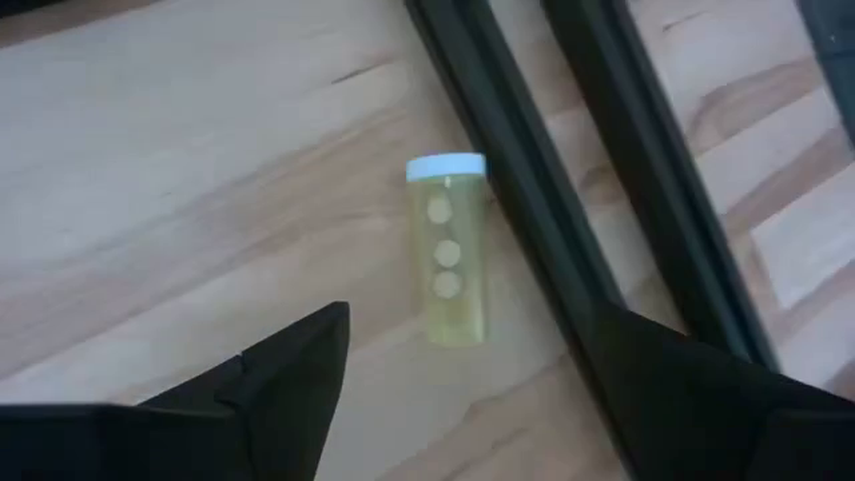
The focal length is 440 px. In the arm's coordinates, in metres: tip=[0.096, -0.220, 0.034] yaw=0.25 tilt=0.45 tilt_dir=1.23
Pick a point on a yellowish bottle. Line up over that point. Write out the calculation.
Yellowish bottle: pixel (449, 250)
Where the gripper would land: (420, 293)
Gap right in the image: about 0.011 m
Gap up in the image: about 0.016 m
Image right, in the arm's axes = (cos(yaw), sin(yaw)) = (cos(0.25), sin(0.25)) = (0.969, 0.247)
Image up, in the arm's axes = (-sin(yaw), cos(yaw)) = (-0.247, 0.969)
Move = gap right * image right + gap up * image up = 0.011 * (0.969, 0.247) + 0.016 * (-0.247, 0.969) = (0.007, 0.018) m
Target = tip + move = (0.096, -0.220) + (0.007, 0.018) = (0.103, -0.202) m
Distance to move = sqrt(0.007^2 + 0.018^2) = 0.019 m
Already lined up (within 0.02 m)? 0.019 < 0.02, so yes
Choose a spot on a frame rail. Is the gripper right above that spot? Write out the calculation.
Frame rail: pixel (515, 201)
Where the gripper would land: (420, 293)
Gap right in the image: about 0.034 m
Gap up in the image: about 0.034 m
Image right, in the arm's axes = (cos(yaw), sin(yaw)) = (cos(0.25), sin(0.25)) = (0.969, 0.247)
Image up, in the arm's axes = (-sin(yaw), cos(yaw)) = (-0.247, 0.969)
Move = gap right * image right + gap up * image up = 0.034 * (0.969, 0.247) + 0.034 * (-0.247, 0.969) = (0.025, 0.041) m
Target = tip + move = (0.096, -0.220) + (0.025, 0.041) = (0.121, -0.179) m
Distance to move = sqrt(0.025^2 + 0.041^2) = 0.048 m
Lined up (within 0.02 m)? 0.048 >= 0.02, so no
